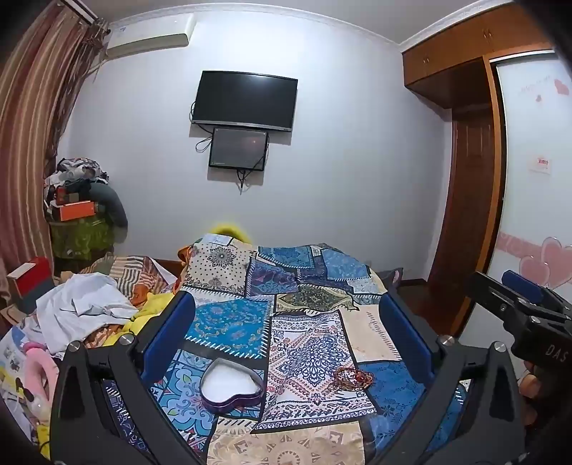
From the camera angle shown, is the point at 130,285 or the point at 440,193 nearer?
the point at 130,285

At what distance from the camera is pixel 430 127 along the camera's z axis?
1715mm

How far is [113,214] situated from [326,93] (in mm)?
1900

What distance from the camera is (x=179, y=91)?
1.289 m

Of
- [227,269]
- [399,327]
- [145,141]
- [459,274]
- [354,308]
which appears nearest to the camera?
[399,327]

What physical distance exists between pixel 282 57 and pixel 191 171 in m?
1.163

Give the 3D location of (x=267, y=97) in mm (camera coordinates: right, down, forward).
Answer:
(-141, -960, 1373)

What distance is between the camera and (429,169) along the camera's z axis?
1810mm

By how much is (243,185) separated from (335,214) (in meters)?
0.761

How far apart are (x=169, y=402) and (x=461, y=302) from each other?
212.0 cm

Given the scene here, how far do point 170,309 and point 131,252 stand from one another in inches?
74.41

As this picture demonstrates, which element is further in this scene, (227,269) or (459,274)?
(459,274)

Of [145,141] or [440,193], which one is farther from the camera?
[440,193]

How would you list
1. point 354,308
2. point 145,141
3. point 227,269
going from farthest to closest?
point 145,141, point 227,269, point 354,308

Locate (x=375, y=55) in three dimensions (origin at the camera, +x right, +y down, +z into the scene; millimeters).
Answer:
(839, -1657, 1452)

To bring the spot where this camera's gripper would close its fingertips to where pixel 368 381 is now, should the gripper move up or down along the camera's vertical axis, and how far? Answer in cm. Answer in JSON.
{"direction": "down", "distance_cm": 20.5}

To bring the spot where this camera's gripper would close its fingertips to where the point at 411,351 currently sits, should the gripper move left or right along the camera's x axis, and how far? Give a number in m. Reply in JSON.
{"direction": "right", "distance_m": 0.054}

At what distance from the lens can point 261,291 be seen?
29.70 inches

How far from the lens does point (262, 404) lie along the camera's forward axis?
0.260 m

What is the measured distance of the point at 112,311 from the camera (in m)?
0.550

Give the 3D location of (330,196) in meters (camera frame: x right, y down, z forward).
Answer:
(0.349, -0.268, 1.705)

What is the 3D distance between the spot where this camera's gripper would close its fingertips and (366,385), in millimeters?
274

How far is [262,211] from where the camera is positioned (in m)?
1.638

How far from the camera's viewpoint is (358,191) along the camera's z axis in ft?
5.690

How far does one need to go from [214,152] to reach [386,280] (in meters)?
1.667

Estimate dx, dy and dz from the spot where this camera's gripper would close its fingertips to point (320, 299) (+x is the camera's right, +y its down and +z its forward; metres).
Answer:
(0.101, 0.174, 0.509)

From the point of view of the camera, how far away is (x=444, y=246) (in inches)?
71.57
